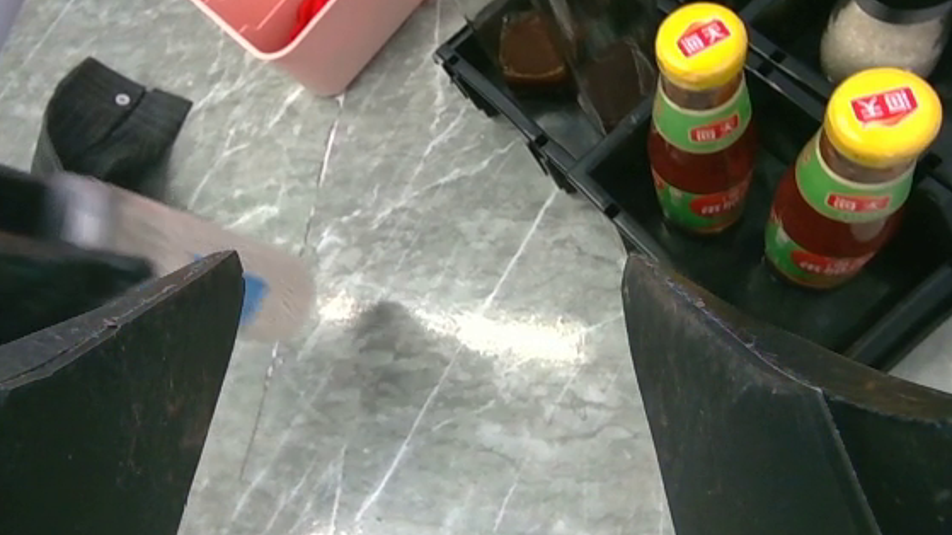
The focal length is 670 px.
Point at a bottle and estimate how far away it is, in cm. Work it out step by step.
Position in the image: (838, 205)
Endpoints: (803, 153), (903, 204)
Size in pixels = √((903 − 803)² + (204 − 153)²) = 112 px
Real size ≈ 4.3 cm
Depth = focal length × real size ÷ size in pixels = 670 × 4.3 ÷ 112 = 25.7 cm
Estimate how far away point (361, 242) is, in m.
0.51
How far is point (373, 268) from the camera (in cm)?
49.6
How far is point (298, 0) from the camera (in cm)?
54.8
